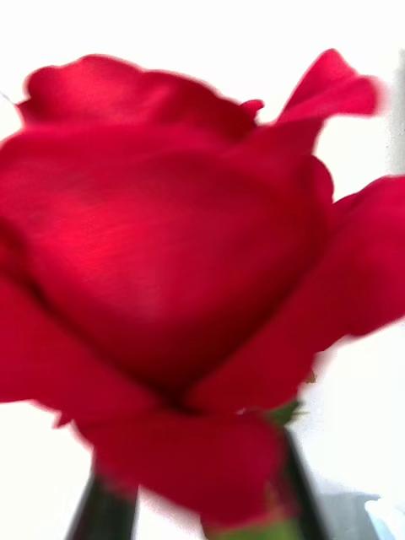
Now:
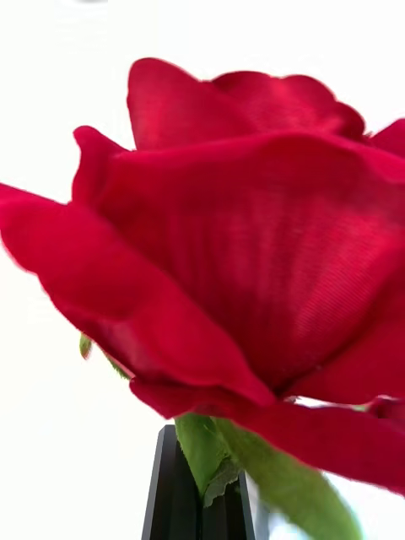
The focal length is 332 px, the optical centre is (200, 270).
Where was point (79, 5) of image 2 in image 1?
out of view
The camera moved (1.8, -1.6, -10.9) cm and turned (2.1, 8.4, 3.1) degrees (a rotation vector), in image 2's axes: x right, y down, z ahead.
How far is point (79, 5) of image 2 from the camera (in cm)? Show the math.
Match in image 1: out of view, so can't triangulate
Depth by eye ≈ 19.4 cm
